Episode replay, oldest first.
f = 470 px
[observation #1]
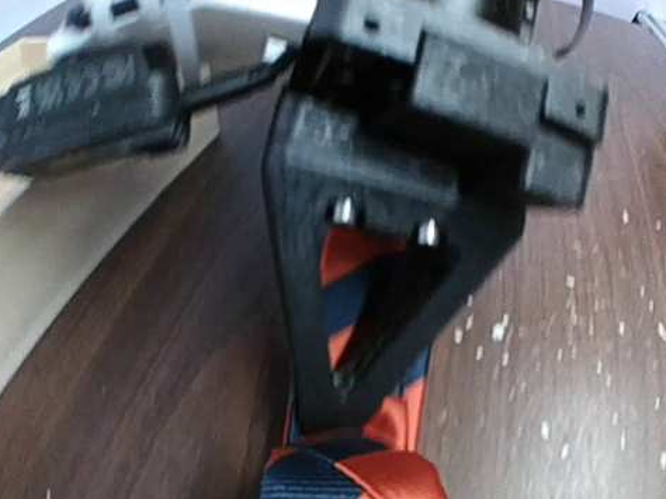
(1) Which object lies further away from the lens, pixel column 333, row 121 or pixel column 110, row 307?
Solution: pixel column 110, row 307
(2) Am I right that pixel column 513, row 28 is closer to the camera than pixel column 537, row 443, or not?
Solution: yes
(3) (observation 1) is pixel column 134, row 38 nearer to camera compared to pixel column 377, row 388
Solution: yes
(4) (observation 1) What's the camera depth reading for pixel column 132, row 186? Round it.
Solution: ~19 cm
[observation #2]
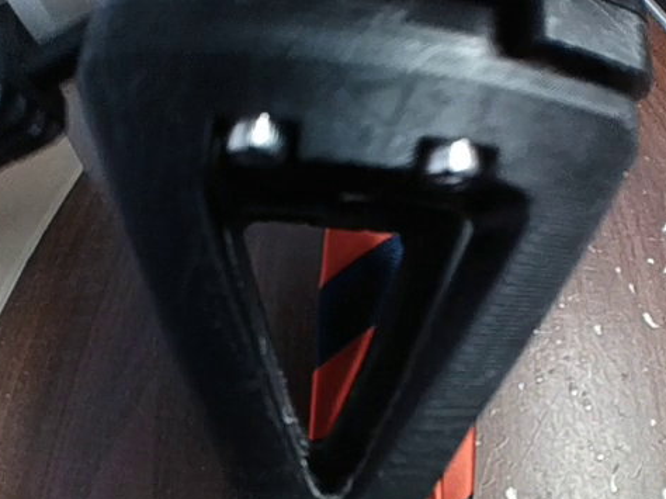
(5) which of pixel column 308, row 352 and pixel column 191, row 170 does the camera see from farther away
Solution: pixel column 308, row 352
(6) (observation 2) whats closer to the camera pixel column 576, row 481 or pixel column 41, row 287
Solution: pixel column 576, row 481
